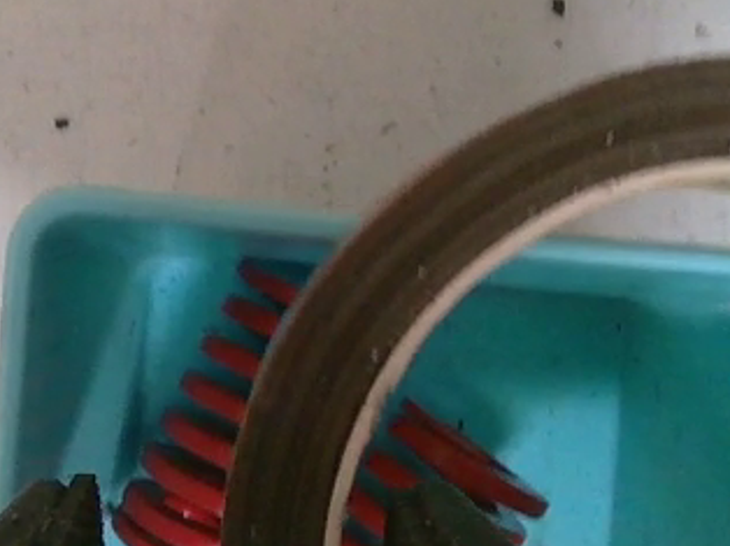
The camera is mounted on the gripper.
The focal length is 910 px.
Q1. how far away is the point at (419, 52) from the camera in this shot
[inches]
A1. Approximately 7.0 in

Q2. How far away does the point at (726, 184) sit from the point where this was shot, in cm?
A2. Approximately 9.3 cm

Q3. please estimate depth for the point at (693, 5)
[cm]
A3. Approximately 18.3 cm

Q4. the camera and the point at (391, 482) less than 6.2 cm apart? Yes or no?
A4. No

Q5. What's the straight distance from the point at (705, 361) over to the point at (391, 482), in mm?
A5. Approximately 53 mm

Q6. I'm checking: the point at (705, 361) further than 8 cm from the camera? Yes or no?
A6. Yes

